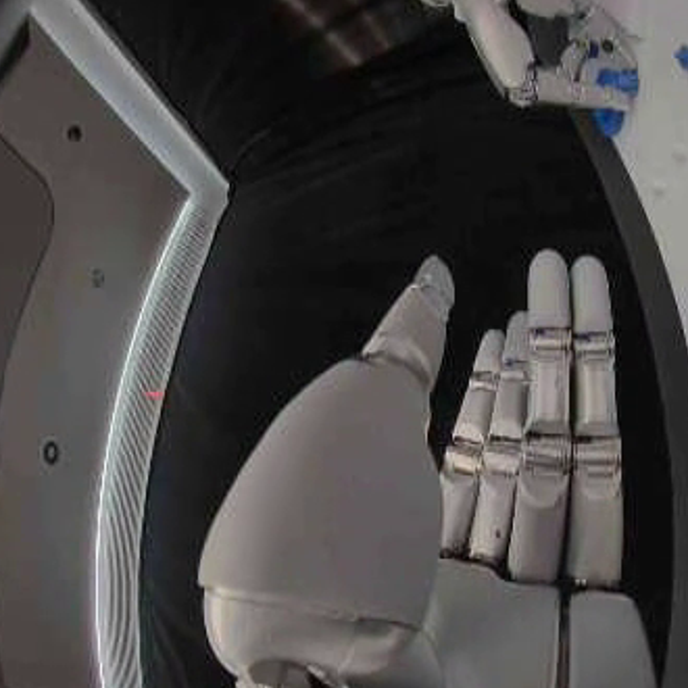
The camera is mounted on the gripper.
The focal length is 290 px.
The camera is separated from point (303, 328) by 0.9 metres.
The picture puts point (213, 247) at a depth of 1.4 metres.
From where the picture was taken, point (328, 142) is about 1.4 metres away.
The depth of point (365, 128) is 1.3 metres.
Point (340, 90) appears at a camera distance of 1.4 metres.
The depth of point (182, 232) is 1.3 metres.
